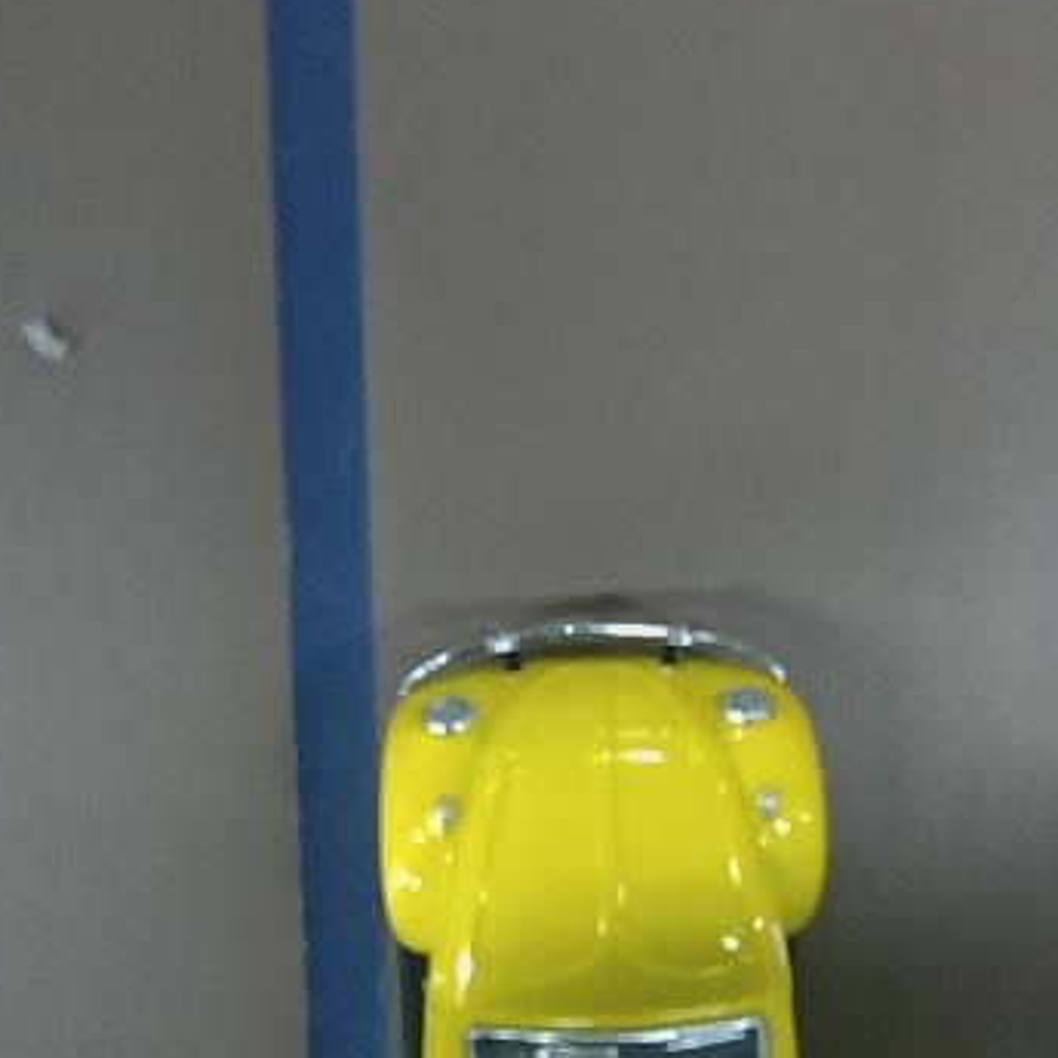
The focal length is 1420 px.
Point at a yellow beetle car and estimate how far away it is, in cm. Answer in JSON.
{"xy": [601, 795], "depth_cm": 14.5}
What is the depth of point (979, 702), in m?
0.175
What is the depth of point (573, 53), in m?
0.164
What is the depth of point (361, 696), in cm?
17.5
